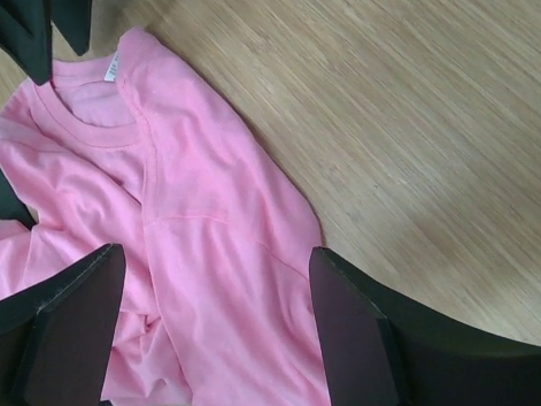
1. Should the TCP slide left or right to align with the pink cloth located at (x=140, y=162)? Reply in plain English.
Horizontally, the pink cloth located at (x=140, y=162) is offset from the gripper to the left.
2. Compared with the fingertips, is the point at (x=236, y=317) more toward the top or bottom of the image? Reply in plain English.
The point at (x=236, y=317) is closer to the bottom edge than the fingertips.
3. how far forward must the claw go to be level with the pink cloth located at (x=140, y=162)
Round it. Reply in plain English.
Counting only the direction the gripper points, the pink cloth located at (x=140, y=162) is ahead of the jaw tips by 19 cm.
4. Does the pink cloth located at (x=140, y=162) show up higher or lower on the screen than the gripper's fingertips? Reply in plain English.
In the photo, the pink cloth located at (x=140, y=162) appears higher than the gripper's fingertips.
